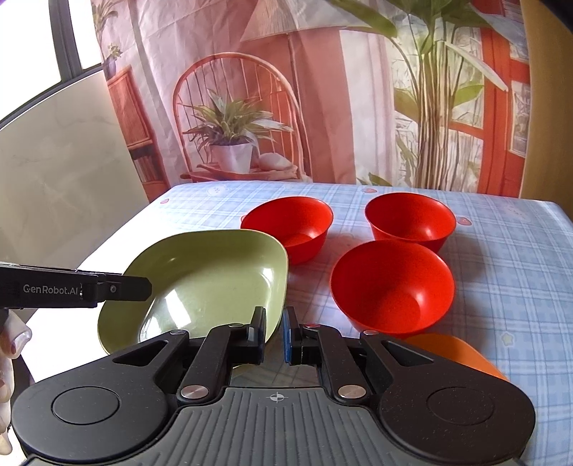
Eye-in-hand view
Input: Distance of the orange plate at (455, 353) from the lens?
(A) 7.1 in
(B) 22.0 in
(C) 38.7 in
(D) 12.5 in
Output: (A) 7.1 in
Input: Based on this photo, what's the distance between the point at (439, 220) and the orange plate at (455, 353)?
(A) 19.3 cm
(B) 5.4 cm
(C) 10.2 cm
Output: (A) 19.3 cm
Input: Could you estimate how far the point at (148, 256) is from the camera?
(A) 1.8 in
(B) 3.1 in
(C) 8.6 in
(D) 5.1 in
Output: (C) 8.6 in
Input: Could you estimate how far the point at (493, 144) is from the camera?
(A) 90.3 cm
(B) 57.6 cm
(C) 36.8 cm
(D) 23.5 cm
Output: (C) 36.8 cm
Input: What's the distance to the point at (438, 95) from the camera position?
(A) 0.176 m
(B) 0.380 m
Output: (B) 0.380 m
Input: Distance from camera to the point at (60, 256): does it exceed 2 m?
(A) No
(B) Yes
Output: (A) No
